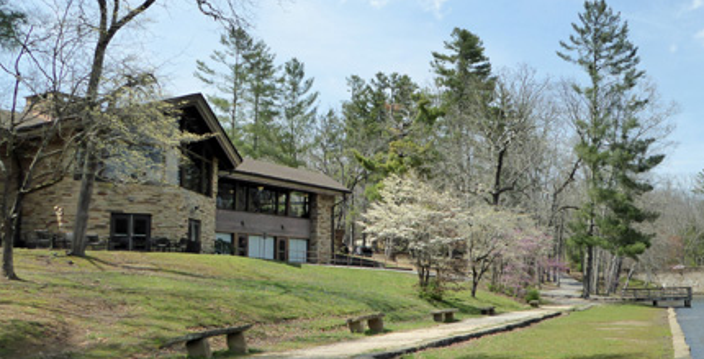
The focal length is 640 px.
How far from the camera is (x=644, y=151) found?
45444 mm

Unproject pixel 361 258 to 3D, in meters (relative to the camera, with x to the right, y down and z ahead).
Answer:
(0.70, 5.62, 45.16)

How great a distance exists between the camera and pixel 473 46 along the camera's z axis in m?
57.6

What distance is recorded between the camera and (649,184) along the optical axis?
149 feet

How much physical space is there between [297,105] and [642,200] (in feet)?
111

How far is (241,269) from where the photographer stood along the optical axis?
25.5 metres

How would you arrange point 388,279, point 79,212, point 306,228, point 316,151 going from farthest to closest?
1. point 316,151
2. point 306,228
3. point 388,279
4. point 79,212

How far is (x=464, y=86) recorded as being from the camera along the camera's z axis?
56845 millimetres

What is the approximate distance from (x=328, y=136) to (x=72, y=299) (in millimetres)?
49243

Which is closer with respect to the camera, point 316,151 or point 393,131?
point 393,131

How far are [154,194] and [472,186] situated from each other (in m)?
23.6

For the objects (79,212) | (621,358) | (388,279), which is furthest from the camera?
(388,279)

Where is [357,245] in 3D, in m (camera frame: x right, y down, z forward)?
(0.59, 5.90, 56.94)

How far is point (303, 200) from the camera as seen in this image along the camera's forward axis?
4013cm

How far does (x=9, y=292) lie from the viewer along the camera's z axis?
14.9m

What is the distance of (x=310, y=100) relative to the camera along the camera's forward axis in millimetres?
66087

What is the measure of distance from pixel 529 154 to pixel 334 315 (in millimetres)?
31407

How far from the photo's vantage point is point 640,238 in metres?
45.1

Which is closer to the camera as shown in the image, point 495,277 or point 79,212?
point 79,212

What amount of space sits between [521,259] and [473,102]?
17913 millimetres

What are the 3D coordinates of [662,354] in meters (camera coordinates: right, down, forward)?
(6.58, 3.70, 13.04)

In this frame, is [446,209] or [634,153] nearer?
[446,209]

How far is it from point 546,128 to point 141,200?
30500 mm
